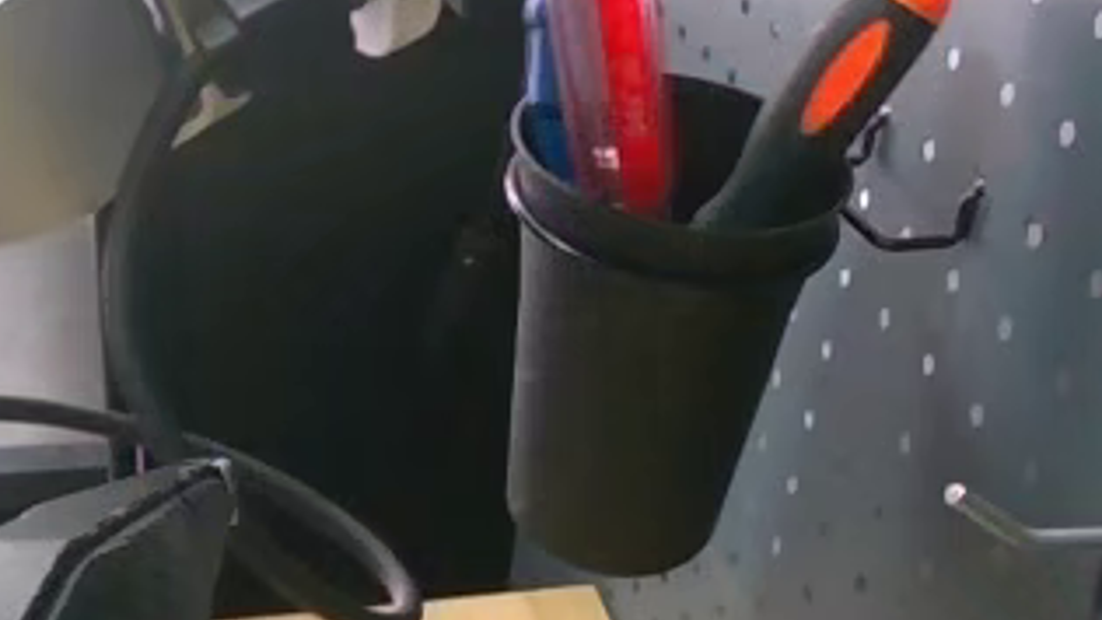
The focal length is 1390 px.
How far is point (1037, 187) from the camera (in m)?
0.303
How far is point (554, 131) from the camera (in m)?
0.338
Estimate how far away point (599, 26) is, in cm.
31.8
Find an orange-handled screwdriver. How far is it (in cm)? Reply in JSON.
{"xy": [893, 12], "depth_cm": 30.1}
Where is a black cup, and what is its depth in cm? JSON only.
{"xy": [652, 320], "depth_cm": 31.9}
